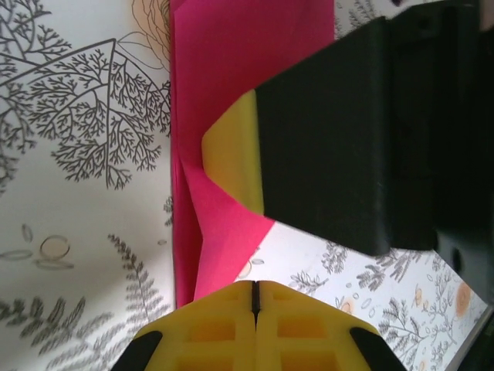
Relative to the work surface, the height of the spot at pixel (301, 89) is 2 in.
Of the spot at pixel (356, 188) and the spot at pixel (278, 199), the spot at pixel (356, 188) is higher.
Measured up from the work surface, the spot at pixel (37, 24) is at 0 in.
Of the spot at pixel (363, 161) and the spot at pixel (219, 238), the spot at pixel (219, 238) is lower.
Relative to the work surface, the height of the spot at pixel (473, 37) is 3 in.
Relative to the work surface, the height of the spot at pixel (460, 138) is 3 in.
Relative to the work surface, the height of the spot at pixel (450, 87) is 3 in.
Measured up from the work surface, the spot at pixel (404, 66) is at 3 in.
